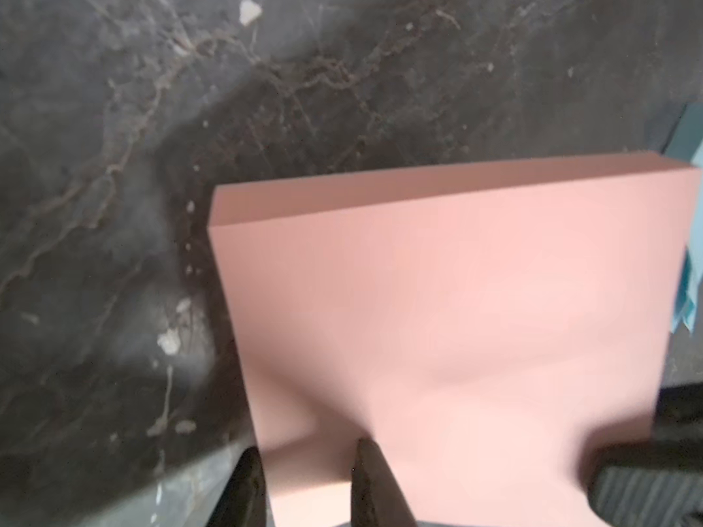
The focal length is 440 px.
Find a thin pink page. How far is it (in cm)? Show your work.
Pixel: (466, 381)
Edge pixels: (242, 368), (666, 342)
Apparent size = √((666 − 242)² + (368 − 342)²) = 425 px
True size ≈ 7.6 cm
Depth = focal length × true size ÷ apparent size = 440 × 7.6 ÷ 425 = 7.9 cm
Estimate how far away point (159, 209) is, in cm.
7.5
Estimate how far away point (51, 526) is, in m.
0.081
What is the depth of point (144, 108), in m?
0.069
